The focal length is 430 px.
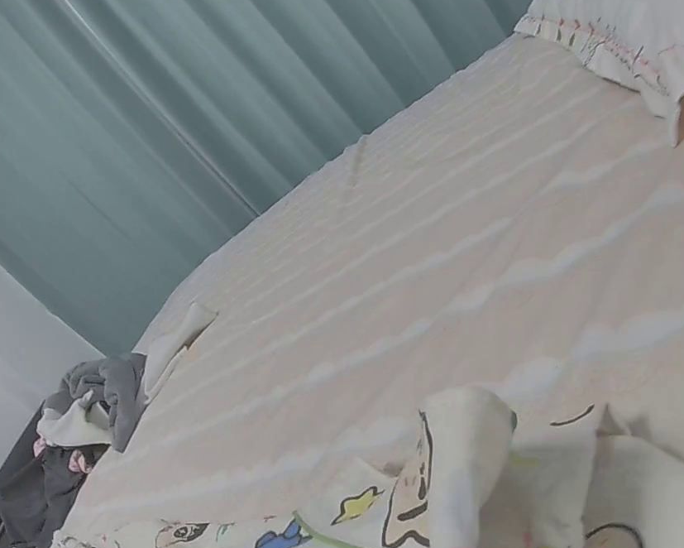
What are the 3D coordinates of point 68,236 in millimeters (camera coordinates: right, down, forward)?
(-1427, -223, 2127)

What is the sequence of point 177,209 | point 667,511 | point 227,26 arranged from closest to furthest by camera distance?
point 667,511, point 227,26, point 177,209

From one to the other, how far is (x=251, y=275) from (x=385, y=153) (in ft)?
1.082

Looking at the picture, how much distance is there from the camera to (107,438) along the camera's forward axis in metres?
0.690

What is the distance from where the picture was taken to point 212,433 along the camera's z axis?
0.383m

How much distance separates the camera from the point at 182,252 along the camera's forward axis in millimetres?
2007

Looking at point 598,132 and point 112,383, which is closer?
point 598,132

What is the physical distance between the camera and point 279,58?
1.425m

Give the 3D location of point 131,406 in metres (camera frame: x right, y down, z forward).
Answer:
(-0.349, 0.201, 0.663)

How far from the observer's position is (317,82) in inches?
56.86

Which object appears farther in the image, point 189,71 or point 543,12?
point 189,71

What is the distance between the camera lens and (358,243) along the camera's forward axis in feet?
1.565

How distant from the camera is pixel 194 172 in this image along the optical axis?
5.742ft

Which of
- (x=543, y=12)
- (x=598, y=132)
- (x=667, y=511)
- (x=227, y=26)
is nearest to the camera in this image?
(x=667, y=511)

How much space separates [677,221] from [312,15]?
1.436 m

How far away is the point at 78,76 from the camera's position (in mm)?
1610

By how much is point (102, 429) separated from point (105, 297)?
188.5cm

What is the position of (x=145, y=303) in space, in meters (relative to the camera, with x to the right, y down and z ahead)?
(-1.058, 0.135, 2.279)

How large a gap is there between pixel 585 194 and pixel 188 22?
1.598m

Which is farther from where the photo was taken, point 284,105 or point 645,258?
point 284,105

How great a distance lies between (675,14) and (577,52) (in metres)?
0.257

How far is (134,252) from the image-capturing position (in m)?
2.080

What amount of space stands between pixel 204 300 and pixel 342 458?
838 mm
